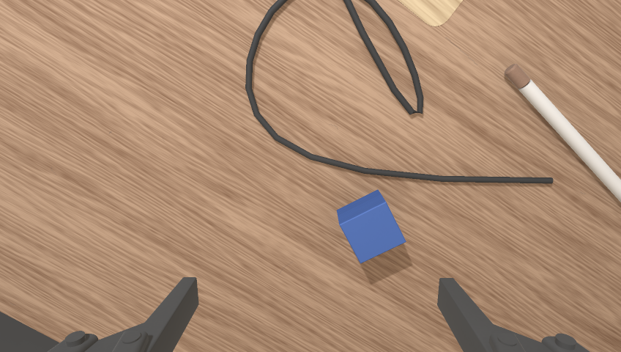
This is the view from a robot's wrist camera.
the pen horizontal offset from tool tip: right by 6.2 inches
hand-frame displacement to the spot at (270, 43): left by 1.2 inches, up by 4.0 inches, forward by 4.8 inches
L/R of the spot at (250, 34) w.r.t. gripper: left
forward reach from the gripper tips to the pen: 4.5 inches
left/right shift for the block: right by 1.3 inches
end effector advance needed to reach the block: 3.6 inches
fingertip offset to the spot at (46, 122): left by 7.1 inches, up by 2.0 inches, forward by 4.8 inches
